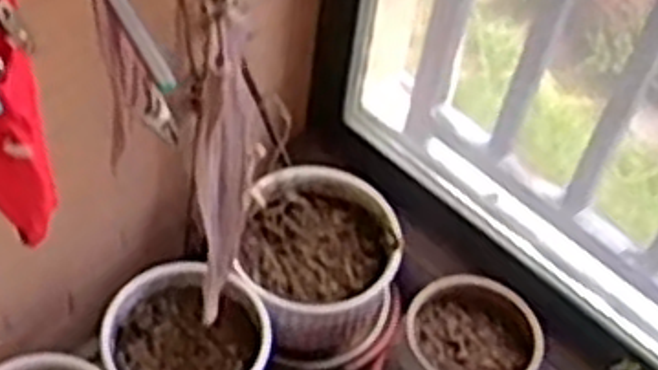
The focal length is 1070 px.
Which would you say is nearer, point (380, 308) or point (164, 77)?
point (164, 77)

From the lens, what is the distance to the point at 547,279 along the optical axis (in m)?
1.547

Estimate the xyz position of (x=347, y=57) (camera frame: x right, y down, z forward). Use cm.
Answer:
(2.5, -18.6, 159.8)

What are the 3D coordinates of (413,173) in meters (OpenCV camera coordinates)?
(0.124, -0.017, 1.620)

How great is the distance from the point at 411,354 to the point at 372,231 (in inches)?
8.68

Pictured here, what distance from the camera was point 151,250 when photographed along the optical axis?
158.1 cm

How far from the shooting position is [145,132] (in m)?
1.551

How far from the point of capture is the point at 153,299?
56.39 inches

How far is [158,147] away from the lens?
155.6cm

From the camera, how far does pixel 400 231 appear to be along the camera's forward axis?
5.183 feet

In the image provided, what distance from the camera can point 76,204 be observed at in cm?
153.4

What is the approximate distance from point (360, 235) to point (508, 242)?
0.214 meters

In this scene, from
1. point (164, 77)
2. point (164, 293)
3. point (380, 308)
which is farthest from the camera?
point (380, 308)

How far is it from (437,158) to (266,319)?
437 mm

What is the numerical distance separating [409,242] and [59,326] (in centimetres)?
53.9

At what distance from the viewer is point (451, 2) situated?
1.672m

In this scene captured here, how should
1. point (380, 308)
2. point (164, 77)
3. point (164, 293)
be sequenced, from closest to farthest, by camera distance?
point (164, 77) → point (164, 293) → point (380, 308)

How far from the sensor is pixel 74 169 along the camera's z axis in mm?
1512

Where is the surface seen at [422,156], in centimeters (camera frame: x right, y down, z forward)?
(14.1, -4.2, 165.8)

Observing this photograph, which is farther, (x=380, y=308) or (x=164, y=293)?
(x=380, y=308)

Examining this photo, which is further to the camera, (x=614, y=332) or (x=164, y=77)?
(x=614, y=332)

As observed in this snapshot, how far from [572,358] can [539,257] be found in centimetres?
15.1

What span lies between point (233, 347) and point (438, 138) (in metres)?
0.506
